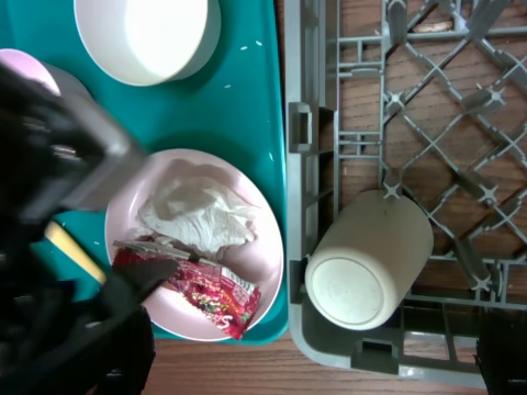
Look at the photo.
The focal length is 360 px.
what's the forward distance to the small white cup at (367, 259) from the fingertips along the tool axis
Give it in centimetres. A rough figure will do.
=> Approximately 9 centimetres.
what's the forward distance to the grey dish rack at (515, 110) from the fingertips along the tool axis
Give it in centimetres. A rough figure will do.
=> Approximately 20 centimetres.
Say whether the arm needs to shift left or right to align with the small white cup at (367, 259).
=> Right.
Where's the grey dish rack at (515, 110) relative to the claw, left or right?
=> Right.
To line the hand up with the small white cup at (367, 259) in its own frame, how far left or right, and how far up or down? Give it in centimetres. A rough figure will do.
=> Right by 3 centimetres and down by 4 centimetres.
